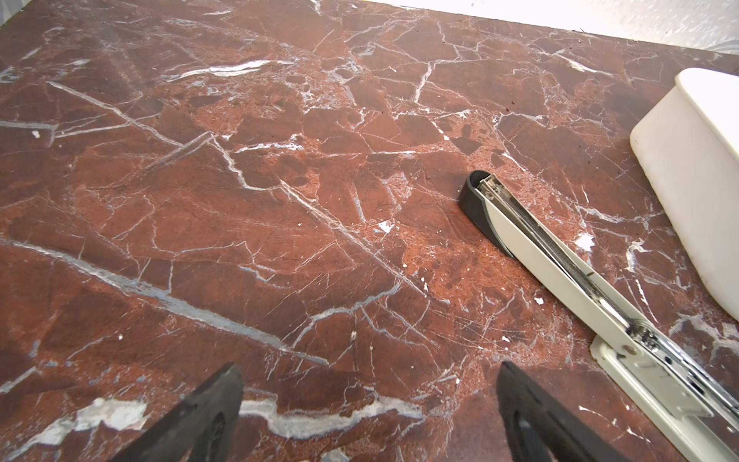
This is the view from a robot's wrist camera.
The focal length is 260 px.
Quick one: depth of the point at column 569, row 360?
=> 17.3 centimeters
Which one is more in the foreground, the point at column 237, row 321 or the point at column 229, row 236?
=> the point at column 237, row 321
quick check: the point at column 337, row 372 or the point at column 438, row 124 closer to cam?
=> the point at column 337, row 372
